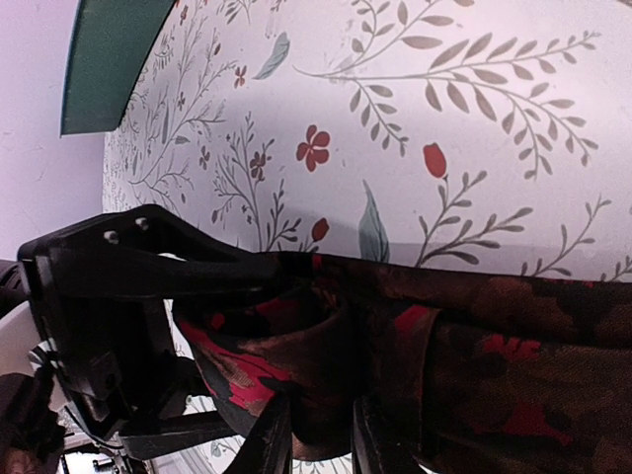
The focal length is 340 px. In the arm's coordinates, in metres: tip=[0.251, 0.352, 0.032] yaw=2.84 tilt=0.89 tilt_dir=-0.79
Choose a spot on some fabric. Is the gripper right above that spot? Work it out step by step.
Fabric: at (499, 374)
Where the gripper would land: (322, 407)
Offset right in the image ≈ 0.048 m
Offset up in the image ≈ 0.022 m
Image right, in the arm's axes = (cos(yaw), sin(yaw)) = (cos(2.84), sin(2.84)) = (-0.955, 0.297)
Image up, in the arm's axes = (-sin(yaw), cos(yaw)) = (-0.297, -0.955)
Move = offset right · image right + offset up · image up = 0.048 · (-0.955, 0.297) + 0.022 · (-0.297, -0.955) = (-0.052, -0.007) m
Target = tip + move = (0.251, 0.352) + (-0.052, -0.007) = (0.199, 0.345) m
Distance to move = √((-0.052)² + (-0.007)²) = 0.052 m
Lined up (within 0.02 m)? 0.052 ≥ 0.02, so no
